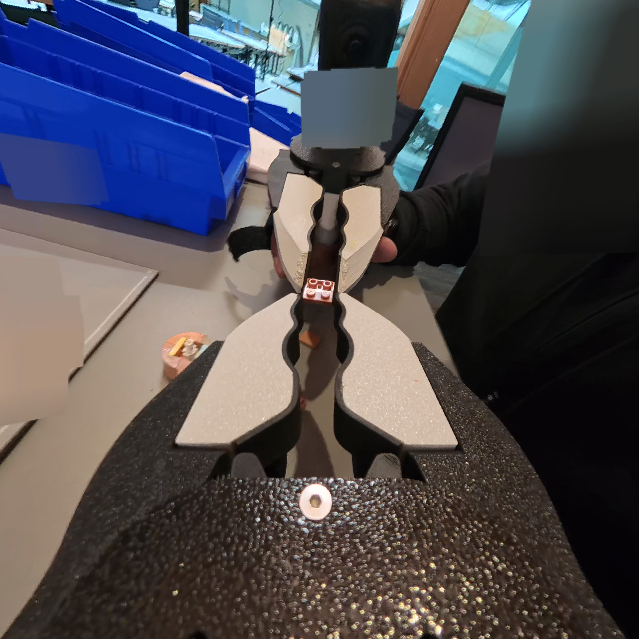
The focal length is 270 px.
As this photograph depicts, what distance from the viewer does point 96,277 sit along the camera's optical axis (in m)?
0.21

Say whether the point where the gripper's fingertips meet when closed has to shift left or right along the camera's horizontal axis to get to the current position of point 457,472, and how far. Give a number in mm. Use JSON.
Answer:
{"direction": "right", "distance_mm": 30}

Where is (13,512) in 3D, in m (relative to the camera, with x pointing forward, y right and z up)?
(0.116, -0.132, -0.084)

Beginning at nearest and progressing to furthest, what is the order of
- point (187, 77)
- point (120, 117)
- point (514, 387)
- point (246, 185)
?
1. point (120, 117)
2. point (514, 387)
3. point (246, 185)
4. point (187, 77)

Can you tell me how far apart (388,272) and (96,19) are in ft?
2.11

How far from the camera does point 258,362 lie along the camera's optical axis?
85 millimetres

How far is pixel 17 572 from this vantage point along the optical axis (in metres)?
0.11

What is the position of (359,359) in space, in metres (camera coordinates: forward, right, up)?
(0.086, 0.013, -0.013)

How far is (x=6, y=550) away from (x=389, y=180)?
0.28 metres

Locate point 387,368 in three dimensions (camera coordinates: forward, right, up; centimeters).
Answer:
(8.3, 2.1, -1.5)

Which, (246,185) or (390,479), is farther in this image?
(246,185)

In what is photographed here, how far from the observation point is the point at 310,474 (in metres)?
0.16

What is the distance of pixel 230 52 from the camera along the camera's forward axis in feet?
14.29

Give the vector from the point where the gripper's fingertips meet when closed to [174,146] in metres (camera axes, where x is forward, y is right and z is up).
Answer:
(0.084, -0.122, 0.135)

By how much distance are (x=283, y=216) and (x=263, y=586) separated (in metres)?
0.16

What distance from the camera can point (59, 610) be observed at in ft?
0.13

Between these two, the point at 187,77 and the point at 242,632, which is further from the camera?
the point at 187,77

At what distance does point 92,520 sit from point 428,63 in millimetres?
1852

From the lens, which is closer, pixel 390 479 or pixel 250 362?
pixel 390 479

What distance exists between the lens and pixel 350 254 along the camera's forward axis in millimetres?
155

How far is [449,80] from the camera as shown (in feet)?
12.64

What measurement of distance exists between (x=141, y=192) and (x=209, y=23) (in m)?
6.64

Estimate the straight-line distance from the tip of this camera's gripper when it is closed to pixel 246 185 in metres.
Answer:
0.36

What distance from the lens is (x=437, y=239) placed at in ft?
1.20

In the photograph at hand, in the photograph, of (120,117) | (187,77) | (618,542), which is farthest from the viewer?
(187,77)

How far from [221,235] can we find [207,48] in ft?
1.91

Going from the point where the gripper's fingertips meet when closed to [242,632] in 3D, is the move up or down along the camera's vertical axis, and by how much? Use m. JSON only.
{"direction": "down", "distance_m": 0.053}
